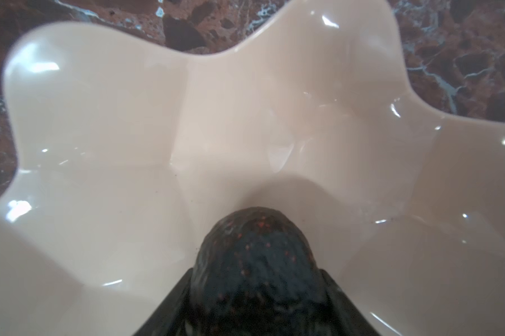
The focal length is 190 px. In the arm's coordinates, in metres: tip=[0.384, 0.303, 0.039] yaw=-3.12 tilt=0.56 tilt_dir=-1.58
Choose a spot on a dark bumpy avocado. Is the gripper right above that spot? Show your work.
Dark bumpy avocado: at (257, 255)
Where the gripper would land: (251, 276)
Gap right in the image ≈ 0.001 m
Gap up in the image ≈ 0.019 m
Image right, in the arm's axes = (cos(yaw), sin(yaw)) = (cos(-3.12), sin(-3.12)) = (-1.000, -0.022)
Image up, in the arm's axes = (-sin(yaw), cos(yaw)) = (0.022, -1.000)
Move = gap right × image right + gap up × image up = 0.001 × (-1.000, -0.022) + 0.019 × (0.022, -1.000) = (-0.001, -0.019) m
Target = tip + move = (0.384, 0.303) + (-0.001, -0.019) = (0.383, 0.284) m
Length of the move = √((-0.001)² + (-0.019)²) = 0.019 m
Lined up (within 0.02 m)? 0.019 < 0.02, so yes
